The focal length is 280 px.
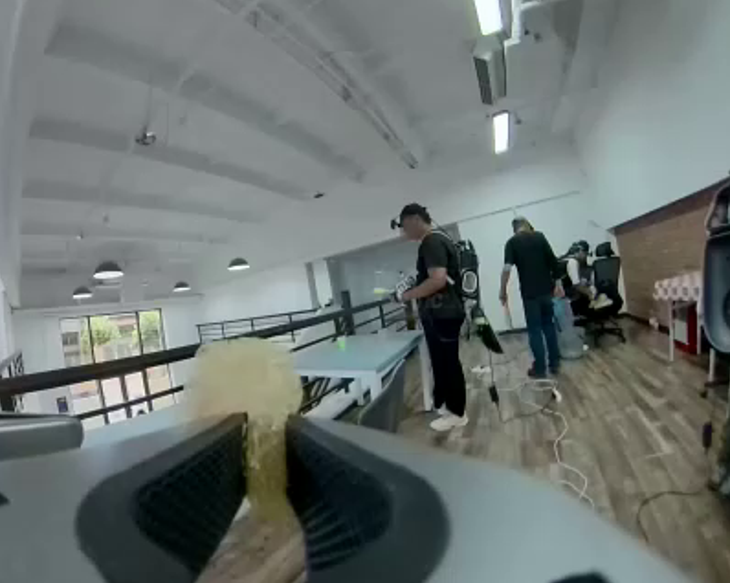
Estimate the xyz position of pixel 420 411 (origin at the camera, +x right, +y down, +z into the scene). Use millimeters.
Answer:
(564, 1115, 2609)

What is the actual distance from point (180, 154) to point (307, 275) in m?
3.642

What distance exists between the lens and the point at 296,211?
6.184 metres

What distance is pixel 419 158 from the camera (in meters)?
5.071

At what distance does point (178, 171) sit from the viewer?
346.7 centimetres

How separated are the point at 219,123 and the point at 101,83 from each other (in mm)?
1540

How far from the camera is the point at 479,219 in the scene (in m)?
5.226

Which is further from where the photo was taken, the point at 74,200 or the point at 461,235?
the point at 461,235

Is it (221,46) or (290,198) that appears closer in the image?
(221,46)

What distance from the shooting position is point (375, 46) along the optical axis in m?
2.344

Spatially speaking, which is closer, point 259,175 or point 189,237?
point 259,175

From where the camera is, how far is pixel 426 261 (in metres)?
2.039

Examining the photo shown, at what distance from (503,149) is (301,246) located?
4373 mm

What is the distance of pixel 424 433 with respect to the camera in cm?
219.3

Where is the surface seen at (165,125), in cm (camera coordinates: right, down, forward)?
(-229.3, -211.3, 248.8)

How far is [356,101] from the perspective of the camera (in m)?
2.965

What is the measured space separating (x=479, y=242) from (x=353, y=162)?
2.793 meters
